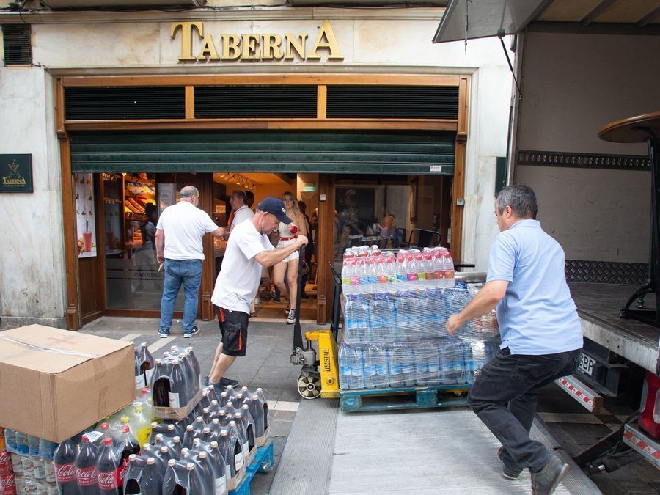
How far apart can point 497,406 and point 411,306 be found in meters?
1.18

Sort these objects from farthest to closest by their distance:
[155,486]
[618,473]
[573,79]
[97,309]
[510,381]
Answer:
[97,309] → [573,79] → [618,473] → [510,381] → [155,486]

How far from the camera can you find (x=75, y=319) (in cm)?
645

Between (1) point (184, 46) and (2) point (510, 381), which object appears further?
(1) point (184, 46)

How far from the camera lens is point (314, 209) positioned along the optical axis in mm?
7379

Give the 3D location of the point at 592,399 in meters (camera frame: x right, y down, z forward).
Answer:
(1.71, 0.99, 2.74)

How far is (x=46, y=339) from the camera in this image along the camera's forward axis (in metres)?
2.44

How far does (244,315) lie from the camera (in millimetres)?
3647

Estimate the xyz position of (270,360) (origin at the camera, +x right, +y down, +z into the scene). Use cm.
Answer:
(-71, 137, 512)

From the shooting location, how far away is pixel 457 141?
600cm

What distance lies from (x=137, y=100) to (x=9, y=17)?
211cm

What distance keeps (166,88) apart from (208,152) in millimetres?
1117

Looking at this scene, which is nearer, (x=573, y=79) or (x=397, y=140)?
(x=573, y=79)

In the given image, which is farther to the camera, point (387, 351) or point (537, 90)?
point (537, 90)

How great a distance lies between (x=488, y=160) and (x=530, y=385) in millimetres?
4086

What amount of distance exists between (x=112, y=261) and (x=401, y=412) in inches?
223

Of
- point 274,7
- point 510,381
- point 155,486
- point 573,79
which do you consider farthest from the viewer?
point 274,7

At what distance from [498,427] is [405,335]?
1.19m

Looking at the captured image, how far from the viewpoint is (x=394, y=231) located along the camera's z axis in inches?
263

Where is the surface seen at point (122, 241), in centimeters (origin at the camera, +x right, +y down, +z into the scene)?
(-355, -10, 721)

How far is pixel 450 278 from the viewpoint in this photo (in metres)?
3.65

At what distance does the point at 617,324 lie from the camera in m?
2.88

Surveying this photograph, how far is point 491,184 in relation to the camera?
5953 mm
